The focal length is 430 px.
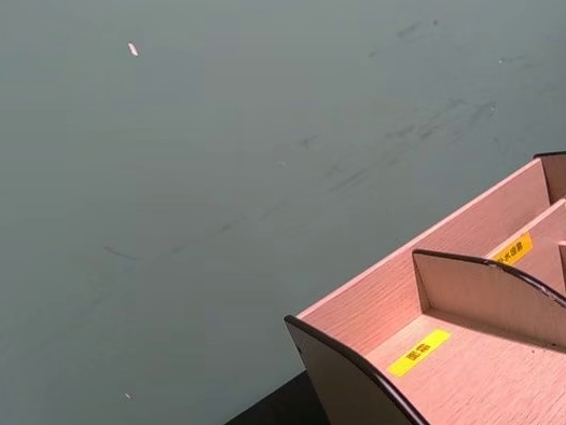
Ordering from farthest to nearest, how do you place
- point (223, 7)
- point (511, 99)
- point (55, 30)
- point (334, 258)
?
point (511, 99) → point (334, 258) → point (223, 7) → point (55, 30)

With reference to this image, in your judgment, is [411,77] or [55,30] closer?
[55,30]

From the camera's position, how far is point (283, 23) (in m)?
0.407

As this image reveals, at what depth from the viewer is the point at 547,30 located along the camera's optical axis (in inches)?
21.05

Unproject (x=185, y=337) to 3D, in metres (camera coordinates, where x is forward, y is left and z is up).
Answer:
(0.413, 0.095, -0.122)

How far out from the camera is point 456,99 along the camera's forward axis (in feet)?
1.625

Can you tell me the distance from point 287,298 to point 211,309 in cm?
8.1

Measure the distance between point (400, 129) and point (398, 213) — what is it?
93mm

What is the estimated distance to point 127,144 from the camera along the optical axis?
1.215 feet

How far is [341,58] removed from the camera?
43.4cm

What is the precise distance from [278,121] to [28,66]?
218mm

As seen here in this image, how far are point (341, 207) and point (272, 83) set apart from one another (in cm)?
14.7

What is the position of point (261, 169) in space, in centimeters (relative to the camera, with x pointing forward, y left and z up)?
(41.9, 2.1, 4.2)

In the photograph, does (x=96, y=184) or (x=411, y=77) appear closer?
(x=96, y=184)

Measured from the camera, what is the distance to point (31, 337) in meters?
0.362

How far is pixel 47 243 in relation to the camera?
0.357 metres

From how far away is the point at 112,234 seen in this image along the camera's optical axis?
37.6 centimetres

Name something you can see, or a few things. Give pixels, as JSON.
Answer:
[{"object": "tiered storage box", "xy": [489, 384]}]
